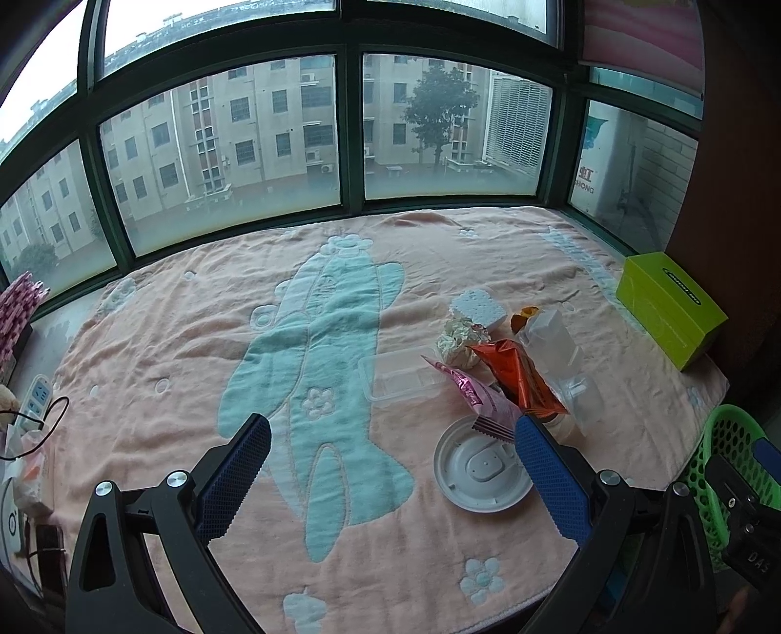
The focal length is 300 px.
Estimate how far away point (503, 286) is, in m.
0.457
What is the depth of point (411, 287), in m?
0.453
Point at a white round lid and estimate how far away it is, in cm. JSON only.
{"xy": [481, 474], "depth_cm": 24.0}
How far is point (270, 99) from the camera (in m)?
0.452
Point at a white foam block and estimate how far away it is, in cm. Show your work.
Location: (473, 305)
Opposite edges: (458, 296), (504, 319)
Size in pixels = sqrt((504 - 458)^2 + (319 - 296)^2) = 51 px
Real size: about 6.8 cm
Depth = focal length * real size / size in pixels = 300 * 6.8 / 51 = 40.0 cm
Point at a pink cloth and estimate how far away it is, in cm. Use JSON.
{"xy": [145, 373], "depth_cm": 31.8}
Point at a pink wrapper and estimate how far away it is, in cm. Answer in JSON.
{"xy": [489, 404], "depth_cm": 19.7}
